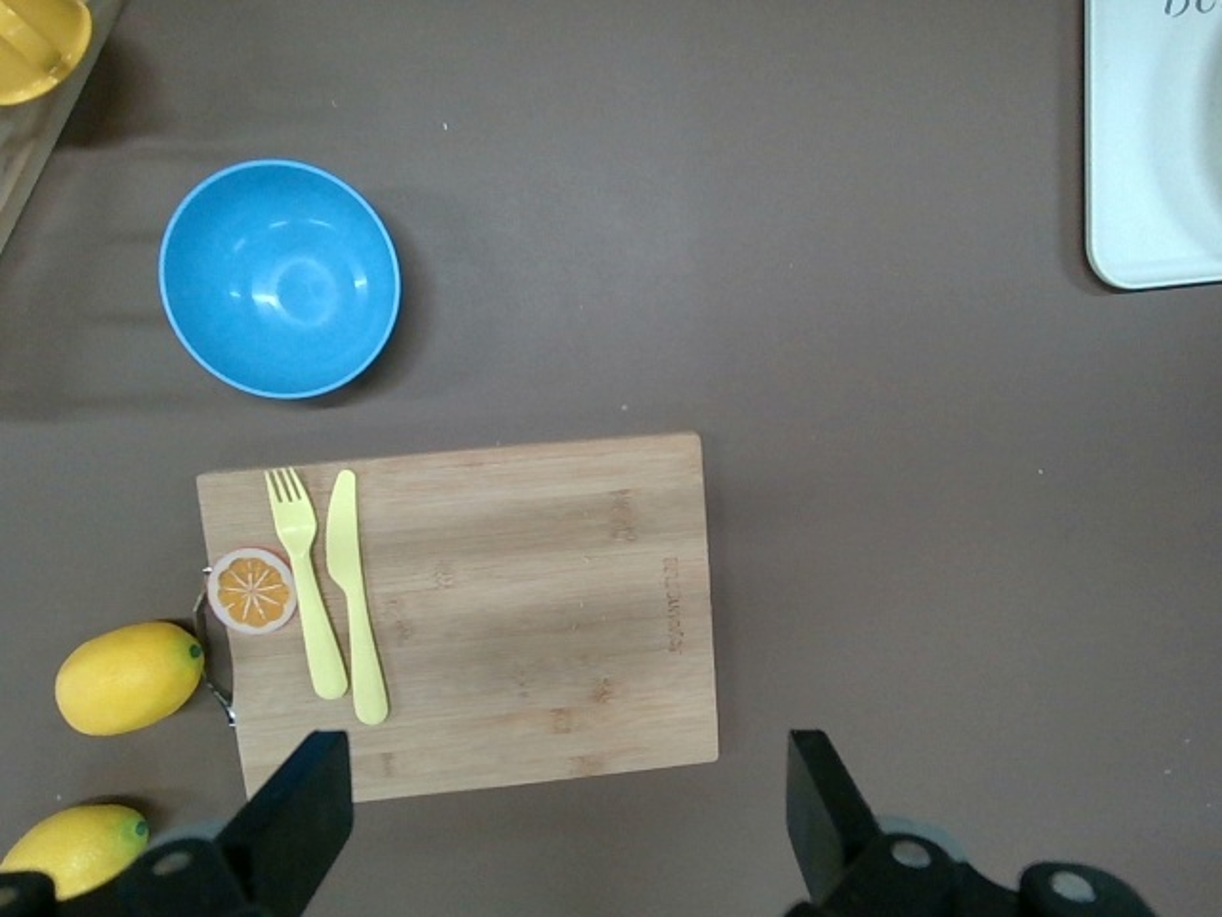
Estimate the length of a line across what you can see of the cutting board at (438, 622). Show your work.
True span ≈ 32.2 cm
Endpoints: (230, 640), (710, 600)
Span in the image = √((710 − 230)² + (640 − 600)²) = 482 px
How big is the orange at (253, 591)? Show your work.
True span ≈ 5.5 cm
Endpoints: (209, 591), (294, 591)
Span in the image = 294 − 209 = 85 px
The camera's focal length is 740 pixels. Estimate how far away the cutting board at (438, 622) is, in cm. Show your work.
Distance = focal length × true span ÷ span in the image = 740 × 32.2 ÷ 482 = 49.4 cm
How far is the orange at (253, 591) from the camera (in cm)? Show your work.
Distance = focal length × true span ÷ span in the image = 740 × 5.5 ÷ 85 = 47.9 cm
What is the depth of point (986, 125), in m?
0.50
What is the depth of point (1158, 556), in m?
0.55
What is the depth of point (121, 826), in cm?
47.7
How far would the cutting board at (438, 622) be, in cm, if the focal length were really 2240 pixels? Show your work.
Distance = focal length × true span ÷ span in the image = 2240 × 32.2 ÷ 482 = 149.6 cm
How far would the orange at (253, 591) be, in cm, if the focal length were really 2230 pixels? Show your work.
Distance = focal length × true span ÷ span in the image = 2230 × 5.5 ÷ 85 = 144.3 cm
